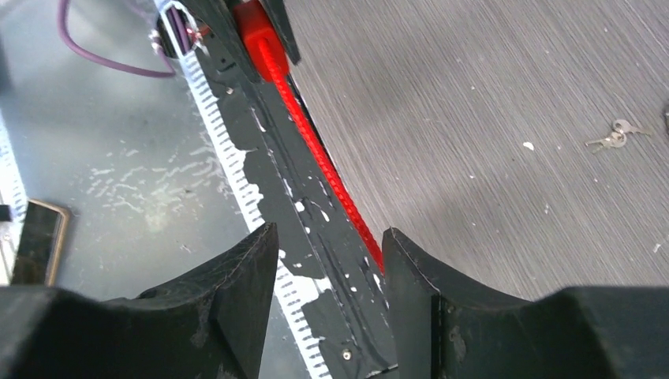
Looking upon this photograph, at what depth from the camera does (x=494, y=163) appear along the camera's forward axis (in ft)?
1.156

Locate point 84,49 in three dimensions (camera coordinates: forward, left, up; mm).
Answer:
(517, 387, 216)

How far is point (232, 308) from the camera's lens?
7.9cm

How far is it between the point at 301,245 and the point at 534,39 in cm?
33.3

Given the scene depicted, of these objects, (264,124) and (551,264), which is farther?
(264,124)

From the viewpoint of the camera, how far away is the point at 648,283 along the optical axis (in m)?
0.311

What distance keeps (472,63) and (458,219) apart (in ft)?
0.551

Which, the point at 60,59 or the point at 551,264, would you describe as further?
the point at 60,59

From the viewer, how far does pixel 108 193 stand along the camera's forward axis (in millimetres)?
486

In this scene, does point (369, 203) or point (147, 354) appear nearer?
point (147, 354)

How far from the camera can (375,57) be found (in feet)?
1.291

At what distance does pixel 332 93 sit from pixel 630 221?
328mm

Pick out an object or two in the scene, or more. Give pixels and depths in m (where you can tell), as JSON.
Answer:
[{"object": "cable", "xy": [323, 169]}, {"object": "lock", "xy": [256, 32], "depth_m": 0.174}]

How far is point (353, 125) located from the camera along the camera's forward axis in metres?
0.396

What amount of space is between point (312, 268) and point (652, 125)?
1.200ft

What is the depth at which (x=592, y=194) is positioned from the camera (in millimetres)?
327

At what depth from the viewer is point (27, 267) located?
1.666 ft

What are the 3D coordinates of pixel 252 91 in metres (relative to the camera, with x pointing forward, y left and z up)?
(0.433, 0.107, 0.126)
